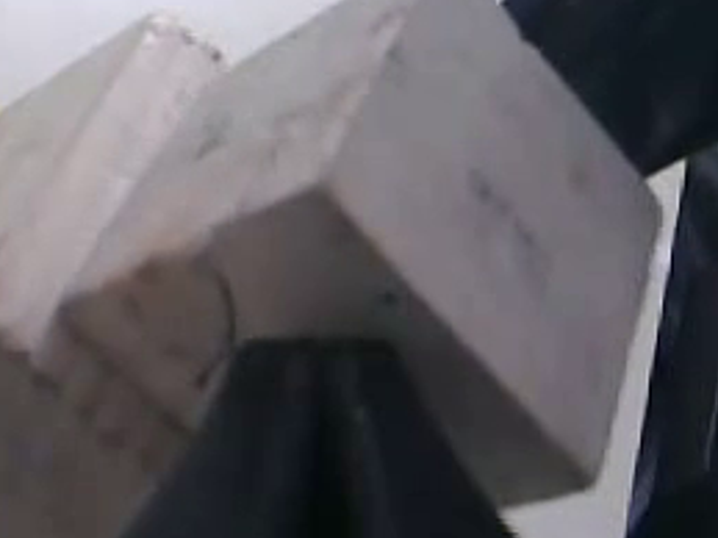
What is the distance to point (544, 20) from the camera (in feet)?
0.538

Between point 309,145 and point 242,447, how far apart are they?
3.2cm

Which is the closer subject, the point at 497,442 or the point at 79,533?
the point at 497,442

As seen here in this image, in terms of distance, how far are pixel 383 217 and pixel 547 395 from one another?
23mm

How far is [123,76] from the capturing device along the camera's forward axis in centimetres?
15.6

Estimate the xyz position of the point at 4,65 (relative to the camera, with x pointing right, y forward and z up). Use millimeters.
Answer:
(-98, 371, 56)

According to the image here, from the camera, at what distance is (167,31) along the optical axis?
0.162m

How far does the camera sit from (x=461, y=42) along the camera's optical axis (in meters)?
0.133

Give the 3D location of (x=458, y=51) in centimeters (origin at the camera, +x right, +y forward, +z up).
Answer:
(1.0, 13.2, 2.1)

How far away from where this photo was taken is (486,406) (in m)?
0.123

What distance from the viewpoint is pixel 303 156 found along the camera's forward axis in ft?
0.389

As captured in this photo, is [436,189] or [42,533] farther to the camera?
[42,533]

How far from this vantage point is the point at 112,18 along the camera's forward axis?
0.404 meters

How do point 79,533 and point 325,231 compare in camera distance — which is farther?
point 79,533

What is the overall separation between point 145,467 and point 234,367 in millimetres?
42

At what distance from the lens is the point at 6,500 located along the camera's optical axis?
16.2 cm

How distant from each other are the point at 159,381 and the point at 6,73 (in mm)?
254

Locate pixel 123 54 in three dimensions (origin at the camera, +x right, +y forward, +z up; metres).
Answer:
(-0.028, 0.160, 0.025)

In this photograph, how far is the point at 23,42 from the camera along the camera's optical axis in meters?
0.378

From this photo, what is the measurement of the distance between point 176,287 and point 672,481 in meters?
0.440
